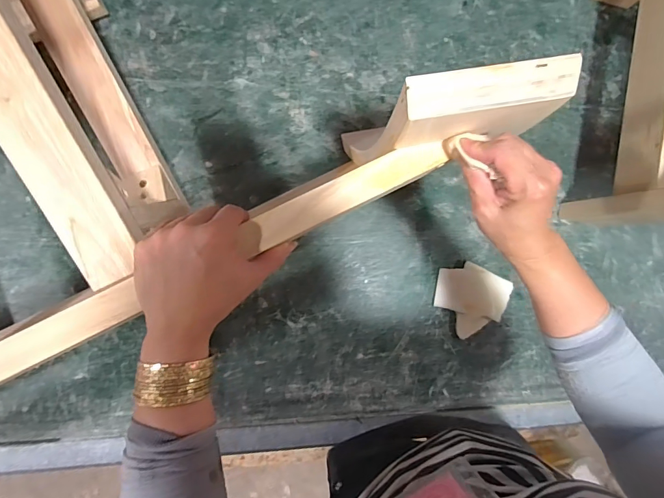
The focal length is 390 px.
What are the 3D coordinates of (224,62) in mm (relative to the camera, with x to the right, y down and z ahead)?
(-172, -304, 665)

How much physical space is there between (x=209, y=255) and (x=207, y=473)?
0.16 metres

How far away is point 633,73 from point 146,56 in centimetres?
76.1

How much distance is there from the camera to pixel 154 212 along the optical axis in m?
0.44

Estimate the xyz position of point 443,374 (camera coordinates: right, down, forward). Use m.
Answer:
(0.202, 0.226, 0.687)

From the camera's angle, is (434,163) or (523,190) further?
(434,163)

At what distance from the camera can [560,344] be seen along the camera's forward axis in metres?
0.34

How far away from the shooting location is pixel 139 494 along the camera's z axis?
285 mm

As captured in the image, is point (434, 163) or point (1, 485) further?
point (1, 485)

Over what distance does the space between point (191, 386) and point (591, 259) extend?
0.72 metres

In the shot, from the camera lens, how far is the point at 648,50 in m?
0.54

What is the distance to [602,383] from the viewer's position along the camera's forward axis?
32.0 centimetres

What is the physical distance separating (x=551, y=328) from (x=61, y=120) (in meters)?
0.45

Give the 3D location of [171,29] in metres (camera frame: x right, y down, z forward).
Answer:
(-0.253, -0.351, 0.665)

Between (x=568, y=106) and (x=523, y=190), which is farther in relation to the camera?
(x=568, y=106)

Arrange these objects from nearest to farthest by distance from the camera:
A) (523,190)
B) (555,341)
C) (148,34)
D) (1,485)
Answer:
1. (523,190)
2. (555,341)
3. (148,34)
4. (1,485)

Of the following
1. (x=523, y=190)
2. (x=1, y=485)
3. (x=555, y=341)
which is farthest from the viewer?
(x=1, y=485)

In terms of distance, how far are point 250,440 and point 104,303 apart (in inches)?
16.86

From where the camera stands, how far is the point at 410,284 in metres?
0.69

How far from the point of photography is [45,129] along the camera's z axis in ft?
1.14

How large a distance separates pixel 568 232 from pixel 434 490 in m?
0.62

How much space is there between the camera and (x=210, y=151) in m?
0.67

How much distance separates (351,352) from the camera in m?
0.68
